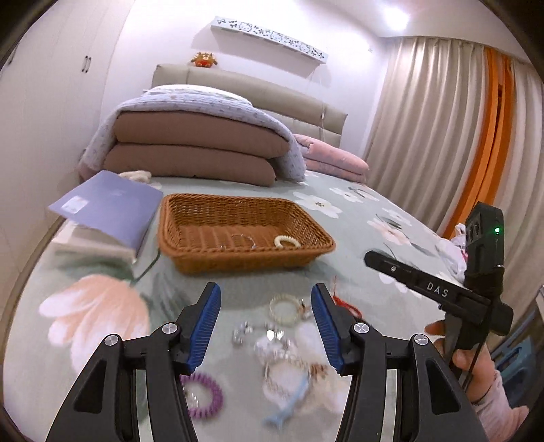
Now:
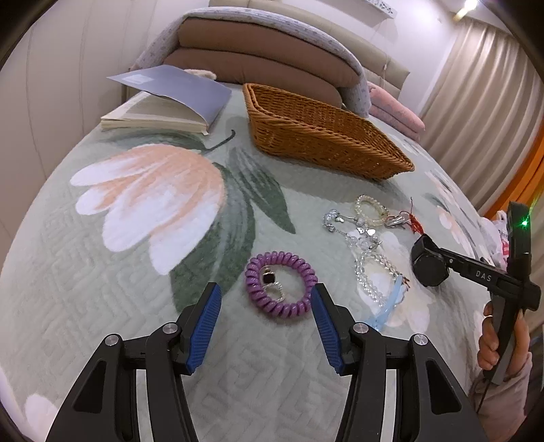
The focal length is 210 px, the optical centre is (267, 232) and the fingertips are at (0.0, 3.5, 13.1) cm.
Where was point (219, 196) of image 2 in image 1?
[145, 328]
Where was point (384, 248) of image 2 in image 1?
[298, 344]
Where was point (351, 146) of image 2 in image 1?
[257, 254]
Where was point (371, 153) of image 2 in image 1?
[280, 254]
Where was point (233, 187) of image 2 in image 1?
[155, 318]
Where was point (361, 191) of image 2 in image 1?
[278, 289]
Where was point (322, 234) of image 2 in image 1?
[230, 349]
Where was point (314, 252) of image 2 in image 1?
[221, 368]
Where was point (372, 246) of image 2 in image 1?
[281, 349]
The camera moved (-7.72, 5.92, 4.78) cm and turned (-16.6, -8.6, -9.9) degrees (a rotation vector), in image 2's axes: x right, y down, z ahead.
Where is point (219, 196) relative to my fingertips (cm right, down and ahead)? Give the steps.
Match in image 1: (145, 328)
Lens distortion: too large to triangulate
Depth by eye ~ 18.7 cm
Right of the camera ~ -4.4 cm
Down from the camera ~ -3.3 cm
Offset = (right, down, depth) - fingertips = (-4.4, -3.3, 18.7) - (0.0, 3.5, 13.1) = (-4.4, -6.8, 5.6) cm
Would closing now pinch that exact spot? no
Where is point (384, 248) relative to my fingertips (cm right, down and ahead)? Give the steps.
Match in image 1: (298, 344)
Lens distortion: too large to triangulate
Depth by eye ~ 21.5 cm
Right of the camera ~ 13.5 cm
Down from the camera ~ 1.8 cm
Offset = (right, down, depth) - fingertips = (13.5, 1.8, 21.5) - (0.0, 3.5, 13.1) = (13.5, -1.7, 8.4) cm
Would closing now pinch that exact spot? no
